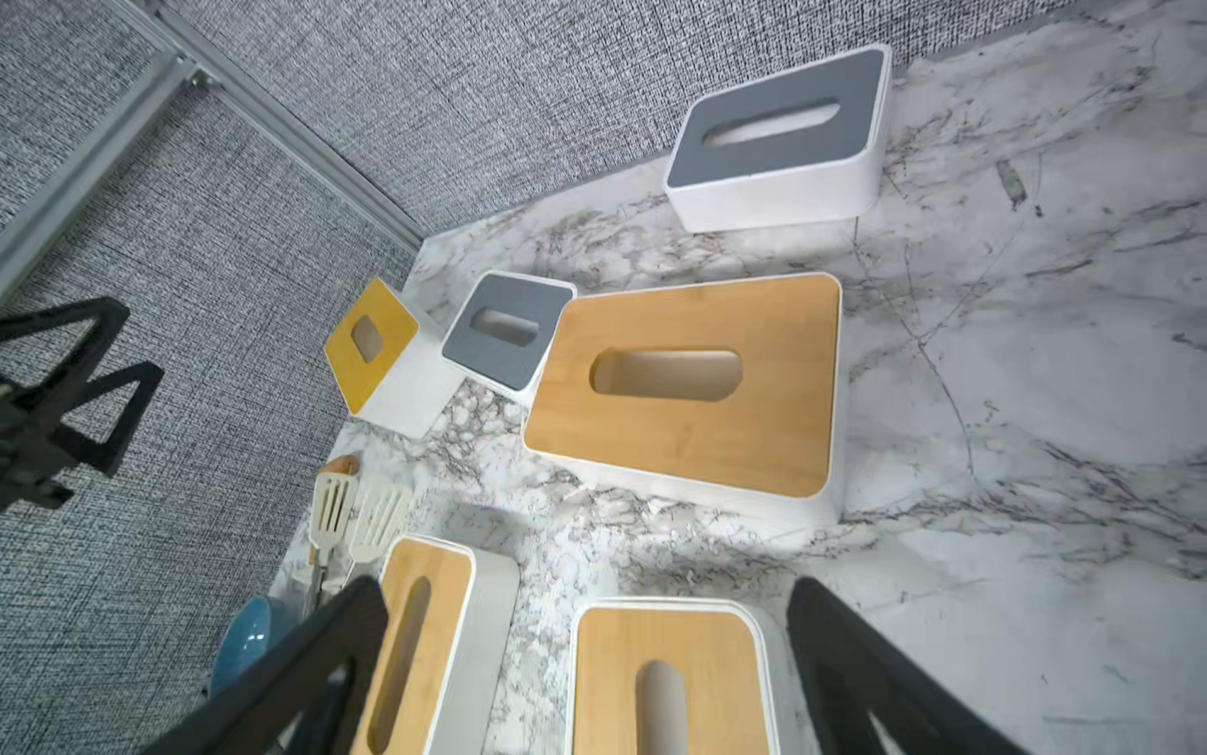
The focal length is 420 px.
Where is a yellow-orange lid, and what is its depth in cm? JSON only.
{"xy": [379, 307], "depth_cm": 58.5}
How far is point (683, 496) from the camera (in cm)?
31.5
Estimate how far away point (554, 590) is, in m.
0.373
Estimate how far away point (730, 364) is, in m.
0.278
